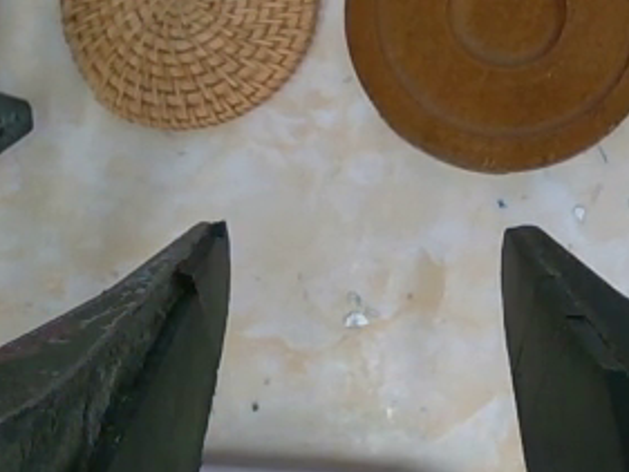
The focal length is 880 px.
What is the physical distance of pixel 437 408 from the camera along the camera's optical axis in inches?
11.83

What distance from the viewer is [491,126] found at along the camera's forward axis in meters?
0.288

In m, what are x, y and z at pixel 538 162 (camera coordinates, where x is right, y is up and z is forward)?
(0.074, 0.024, 0.286)

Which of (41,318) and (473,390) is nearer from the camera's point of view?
(473,390)

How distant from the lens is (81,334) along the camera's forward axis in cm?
10.1

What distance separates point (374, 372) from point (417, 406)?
0.059ft

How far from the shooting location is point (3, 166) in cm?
33.4

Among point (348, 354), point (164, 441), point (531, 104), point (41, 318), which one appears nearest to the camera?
point (164, 441)

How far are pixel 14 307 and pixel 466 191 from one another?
0.169 metres

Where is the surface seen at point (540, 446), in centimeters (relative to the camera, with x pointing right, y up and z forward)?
(3.0, -2.8, 11.9)

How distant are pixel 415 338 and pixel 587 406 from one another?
0.209 metres

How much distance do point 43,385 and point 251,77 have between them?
9.24 inches

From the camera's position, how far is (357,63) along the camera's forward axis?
297mm

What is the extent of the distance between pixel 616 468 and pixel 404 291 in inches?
8.66

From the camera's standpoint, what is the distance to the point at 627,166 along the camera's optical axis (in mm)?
287

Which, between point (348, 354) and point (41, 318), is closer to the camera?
point (348, 354)

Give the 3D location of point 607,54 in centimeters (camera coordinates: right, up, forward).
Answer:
(9.7, 6.0, 27.9)

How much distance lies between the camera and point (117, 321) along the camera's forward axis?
0.340ft

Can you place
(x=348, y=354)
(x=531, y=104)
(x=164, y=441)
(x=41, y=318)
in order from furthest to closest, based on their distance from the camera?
1. (x=41, y=318)
2. (x=348, y=354)
3. (x=531, y=104)
4. (x=164, y=441)

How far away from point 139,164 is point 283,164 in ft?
0.175

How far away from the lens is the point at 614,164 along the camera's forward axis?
0.944 ft

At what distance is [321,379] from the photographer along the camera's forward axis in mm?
309

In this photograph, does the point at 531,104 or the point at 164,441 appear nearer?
the point at 164,441
